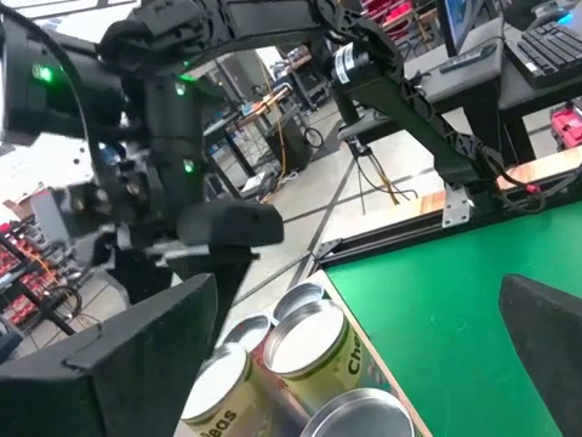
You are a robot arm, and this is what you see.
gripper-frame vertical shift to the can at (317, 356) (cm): 12 down
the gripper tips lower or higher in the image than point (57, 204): lower
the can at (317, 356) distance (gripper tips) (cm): 16
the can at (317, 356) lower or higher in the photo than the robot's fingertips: lower
